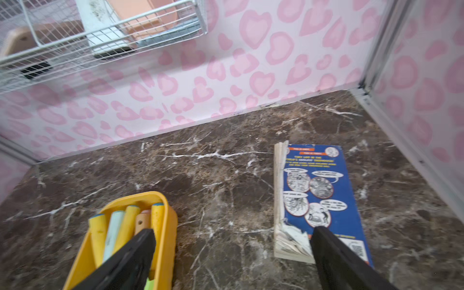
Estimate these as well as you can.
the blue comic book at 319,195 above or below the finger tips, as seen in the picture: Above.
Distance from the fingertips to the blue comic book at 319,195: 24.4 centimetres.
